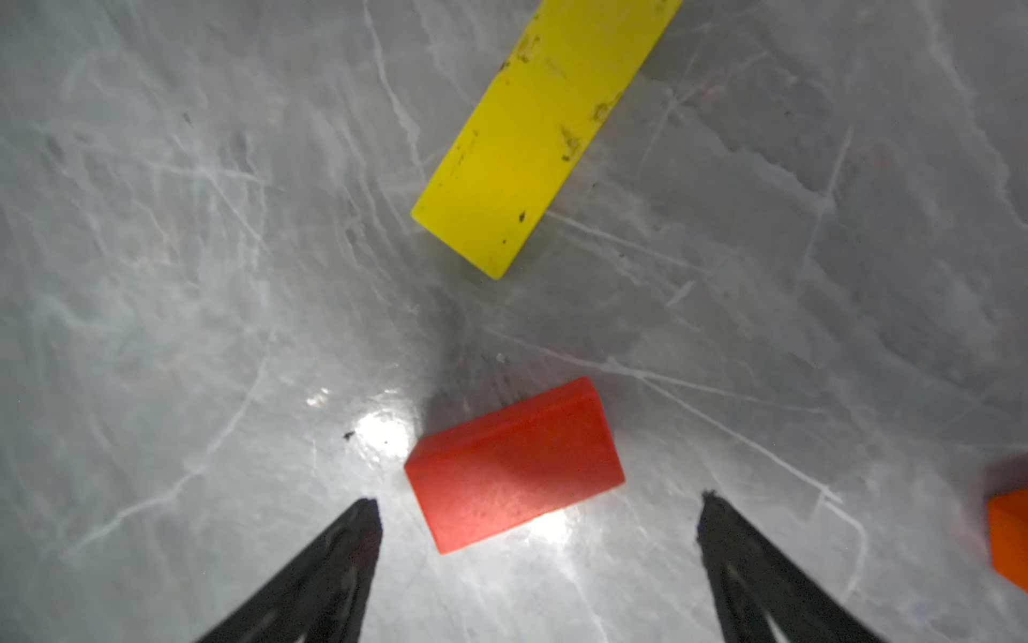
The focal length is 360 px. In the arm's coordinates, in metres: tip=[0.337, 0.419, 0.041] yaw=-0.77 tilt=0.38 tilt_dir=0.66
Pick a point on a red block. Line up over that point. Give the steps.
Red block: at (514, 470)
Going straight down, the gripper lands at: (525, 498)
Gap right in the image: about -0.003 m
Gap up in the image: about 0.008 m
Image right, in the arm's axes = (cos(yaw), sin(yaw)) = (cos(-0.77), sin(-0.77)) = (0.718, -0.696)
Image up, in the arm's axes = (-sin(yaw), cos(yaw)) = (0.696, 0.718)
Move = gap right * image right + gap up * image up = -0.003 * (0.718, -0.696) + 0.008 * (0.696, 0.718) = (0.003, 0.008) m
Goal = tip + move = (0.337, 0.419) + (0.003, 0.008) = (0.340, 0.427) m
Distance to move = sqrt(0.003^2 + 0.008^2) = 0.009 m
Already lined up (within 0.02 m)? 0.009 < 0.02, so yes
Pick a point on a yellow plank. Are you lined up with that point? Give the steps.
Yellow plank: at (546, 127)
Going straight down, the gripper lands at: (525, 498)
Gap right in the image: about 0.004 m
Gap up in the image: about 0.096 m
Image right, in the arm's axes = (cos(yaw), sin(yaw)) = (cos(-0.77), sin(-0.77)) = (0.718, -0.696)
Image up, in the arm's axes = (-sin(yaw), cos(yaw)) = (0.696, 0.718)
Move = gap right * image right + gap up * image up = 0.004 * (0.718, -0.696) + 0.096 * (0.696, 0.718) = (0.070, 0.066) m
Goal = tip + move = (0.337, 0.419) + (0.070, 0.066) = (0.407, 0.485) m
Distance to move = sqrt(0.070^2 + 0.066^2) = 0.096 m
Lined up (within 0.02 m)? 0.096 >= 0.02, so no
